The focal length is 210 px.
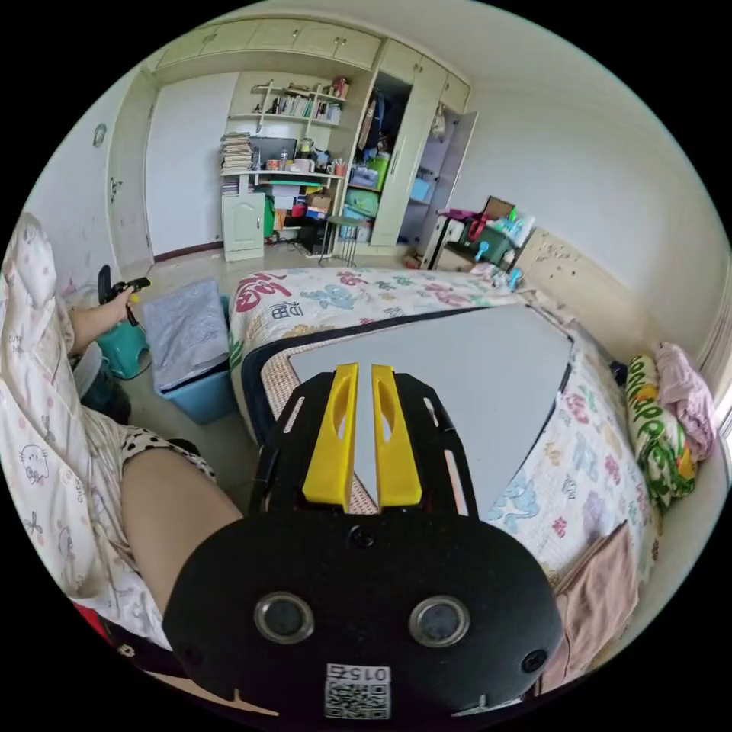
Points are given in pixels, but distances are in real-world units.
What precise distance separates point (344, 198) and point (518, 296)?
2.707 meters

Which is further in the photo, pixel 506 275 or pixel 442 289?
pixel 506 275

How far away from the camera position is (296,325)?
66.6 centimetres

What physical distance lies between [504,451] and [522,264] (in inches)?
120.00

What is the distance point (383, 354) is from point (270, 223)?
10.575ft

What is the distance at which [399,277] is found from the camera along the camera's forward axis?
1245 millimetres

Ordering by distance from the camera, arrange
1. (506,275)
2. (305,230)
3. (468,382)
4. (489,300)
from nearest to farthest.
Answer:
(468,382) → (489,300) → (506,275) → (305,230)

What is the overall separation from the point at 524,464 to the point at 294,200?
3896mm

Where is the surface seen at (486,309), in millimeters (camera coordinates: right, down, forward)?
(743, -387, 1149)

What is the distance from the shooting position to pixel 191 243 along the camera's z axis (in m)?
2.488

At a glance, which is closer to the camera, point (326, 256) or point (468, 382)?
point (468, 382)

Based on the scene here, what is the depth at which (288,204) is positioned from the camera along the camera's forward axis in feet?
8.349

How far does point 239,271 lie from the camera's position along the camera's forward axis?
2322mm

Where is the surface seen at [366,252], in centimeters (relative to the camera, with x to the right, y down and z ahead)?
(3.7, -211.9, 341.5)

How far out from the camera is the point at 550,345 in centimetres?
111.5

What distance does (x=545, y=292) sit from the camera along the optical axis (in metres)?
2.063

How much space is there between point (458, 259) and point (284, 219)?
269.0cm

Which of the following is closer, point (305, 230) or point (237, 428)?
point (237, 428)

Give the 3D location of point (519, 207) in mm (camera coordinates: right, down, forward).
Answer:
(2169, -2318, 1952)

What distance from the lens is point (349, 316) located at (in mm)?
753

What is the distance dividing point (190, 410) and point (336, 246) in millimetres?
3133

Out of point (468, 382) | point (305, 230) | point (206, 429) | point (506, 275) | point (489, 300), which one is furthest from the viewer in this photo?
point (305, 230)

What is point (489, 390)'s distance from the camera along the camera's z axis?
0.631m
